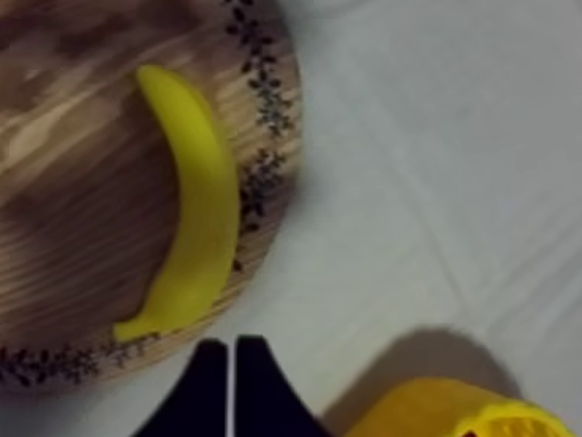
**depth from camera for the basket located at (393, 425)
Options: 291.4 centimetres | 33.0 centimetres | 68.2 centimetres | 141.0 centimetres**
33.0 centimetres

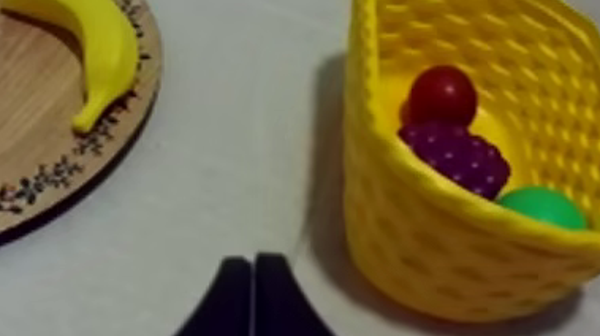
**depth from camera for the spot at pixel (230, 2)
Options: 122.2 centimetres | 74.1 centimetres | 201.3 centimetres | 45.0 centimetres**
45.0 centimetres

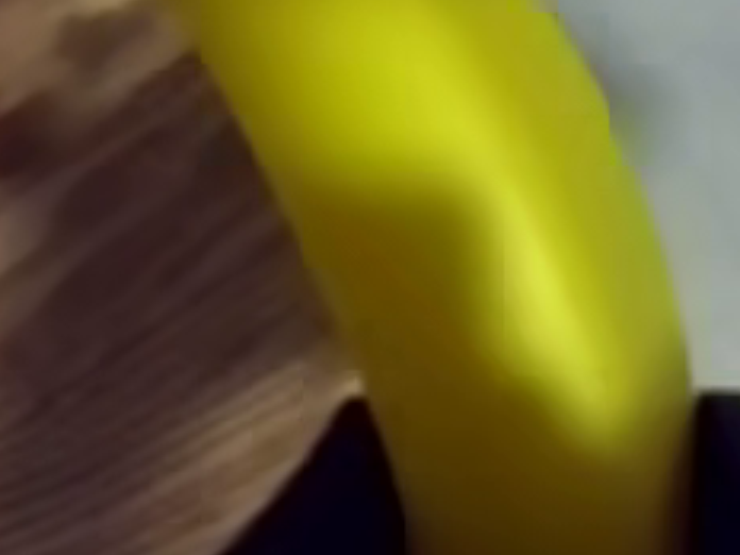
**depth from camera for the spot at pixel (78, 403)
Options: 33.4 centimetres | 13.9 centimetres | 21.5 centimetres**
33.4 centimetres

